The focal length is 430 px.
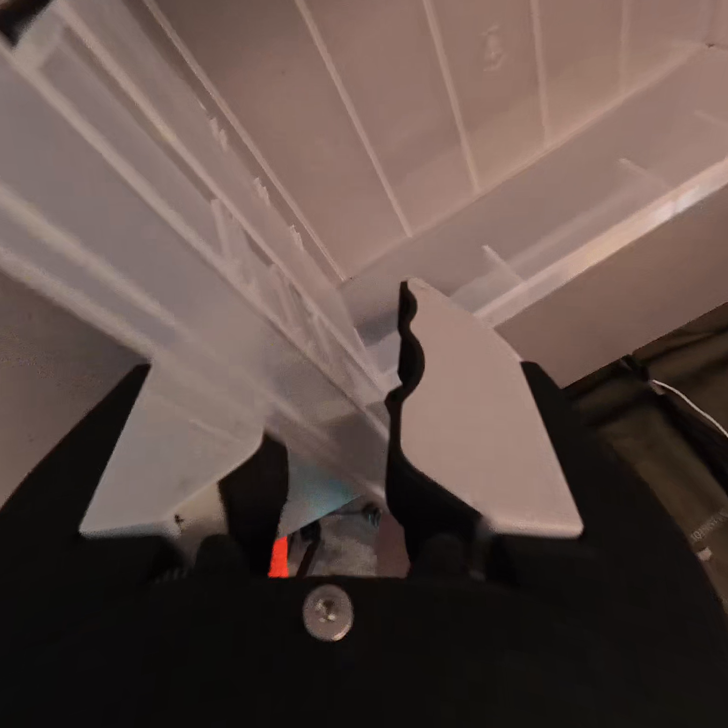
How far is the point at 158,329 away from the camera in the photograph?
0.201 ft

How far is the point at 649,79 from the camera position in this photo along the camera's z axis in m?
0.17

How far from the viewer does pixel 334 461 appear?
4.12 inches

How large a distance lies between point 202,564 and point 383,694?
0.03 m

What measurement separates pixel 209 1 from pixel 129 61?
0.131 ft

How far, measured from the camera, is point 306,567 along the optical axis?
6.602 feet

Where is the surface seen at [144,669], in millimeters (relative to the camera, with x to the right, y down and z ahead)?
(-23, 32, 49)

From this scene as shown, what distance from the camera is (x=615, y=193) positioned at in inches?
6.46

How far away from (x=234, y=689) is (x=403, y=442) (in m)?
0.04

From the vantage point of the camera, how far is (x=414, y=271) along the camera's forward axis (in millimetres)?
185

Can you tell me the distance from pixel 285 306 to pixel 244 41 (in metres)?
0.08

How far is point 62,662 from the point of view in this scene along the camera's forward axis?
0.160 feet

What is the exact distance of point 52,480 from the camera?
0.227 feet

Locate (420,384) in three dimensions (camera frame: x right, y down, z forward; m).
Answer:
(0.011, 0.003, 0.089)

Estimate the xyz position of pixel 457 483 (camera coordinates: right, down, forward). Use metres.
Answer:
(0.014, 0.018, 0.072)

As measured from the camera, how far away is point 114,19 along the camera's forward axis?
8.7 cm

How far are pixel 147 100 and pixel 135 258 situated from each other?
5.0 cm
